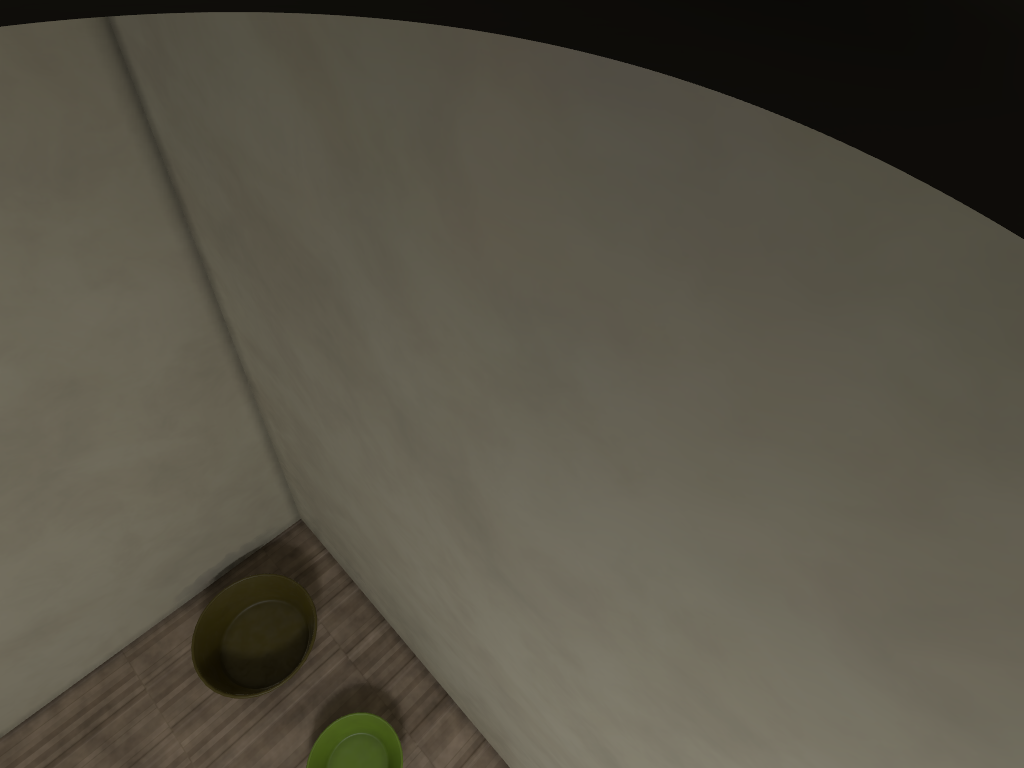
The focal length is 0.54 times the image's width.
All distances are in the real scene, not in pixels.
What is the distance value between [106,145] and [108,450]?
84.8 cm

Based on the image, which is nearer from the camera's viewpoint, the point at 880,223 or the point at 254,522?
the point at 880,223

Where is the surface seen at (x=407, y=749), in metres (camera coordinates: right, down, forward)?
(-0.397, 1.389, 2.176)

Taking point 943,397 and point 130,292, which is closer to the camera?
point 943,397

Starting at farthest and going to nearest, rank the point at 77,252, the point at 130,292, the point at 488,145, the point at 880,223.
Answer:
the point at 130,292 → the point at 77,252 → the point at 488,145 → the point at 880,223

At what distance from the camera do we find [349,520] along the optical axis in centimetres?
180.8

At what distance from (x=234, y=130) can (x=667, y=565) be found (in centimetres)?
82.5

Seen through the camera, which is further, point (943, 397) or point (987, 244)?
point (943, 397)

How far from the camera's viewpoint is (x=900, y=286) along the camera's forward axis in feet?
1.015

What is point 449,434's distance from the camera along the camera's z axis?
86.2 centimetres

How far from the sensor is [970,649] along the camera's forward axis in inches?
15.87

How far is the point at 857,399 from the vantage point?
1.189ft

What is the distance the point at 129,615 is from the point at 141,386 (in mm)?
1158

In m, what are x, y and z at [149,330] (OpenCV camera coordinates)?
(-0.877, -0.129, 1.386)

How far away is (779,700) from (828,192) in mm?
547

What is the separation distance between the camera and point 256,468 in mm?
2103

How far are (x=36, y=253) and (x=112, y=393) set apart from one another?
0.440m

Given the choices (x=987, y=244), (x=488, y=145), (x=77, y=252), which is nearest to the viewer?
(x=987, y=244)

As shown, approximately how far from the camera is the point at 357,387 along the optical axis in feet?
3.446

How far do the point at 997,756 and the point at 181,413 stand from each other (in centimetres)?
179.9

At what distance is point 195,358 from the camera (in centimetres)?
154.9

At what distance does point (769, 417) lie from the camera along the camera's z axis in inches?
16.51

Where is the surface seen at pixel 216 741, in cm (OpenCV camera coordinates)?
(-108.6, 131.4, 210.6)
